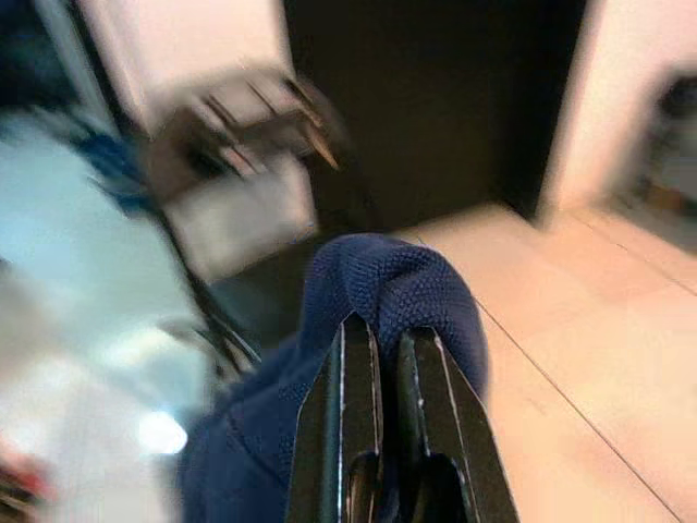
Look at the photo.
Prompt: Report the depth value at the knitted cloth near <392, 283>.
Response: Seen from the camera, the knitted cloth near <392, 283> lies at a depth of 98 mm.

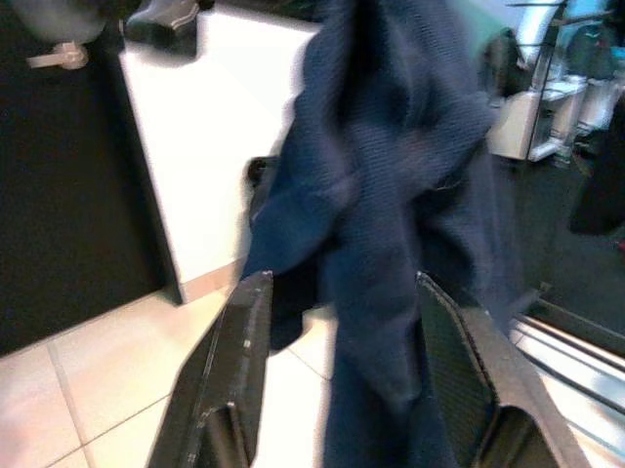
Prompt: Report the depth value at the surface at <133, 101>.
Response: Seen from the camera, the surface at <133, 101> lies at a depth of 963 mm.

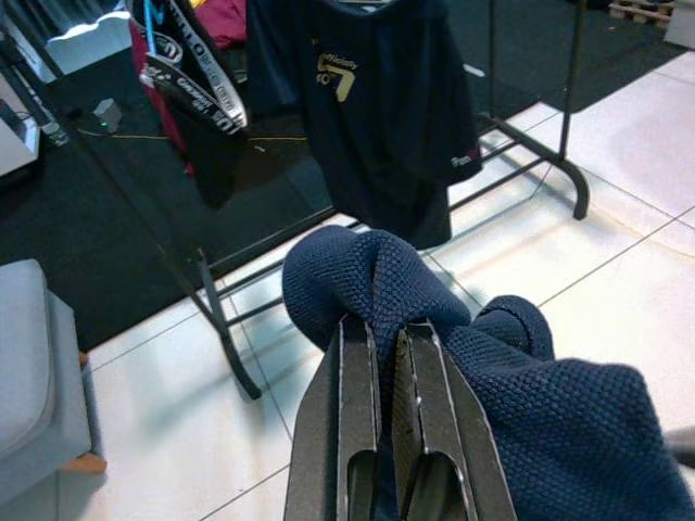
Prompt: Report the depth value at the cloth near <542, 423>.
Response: Seen from the camera, the cloth near <542, 423> lies at a depth of 82 mm.

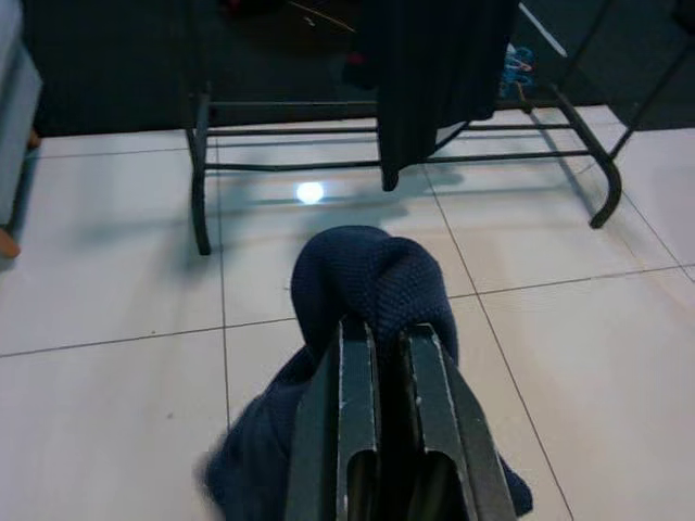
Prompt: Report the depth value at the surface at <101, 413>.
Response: Seen from the camera, the surface at <101, 413> lies at a depth of 758 mm.

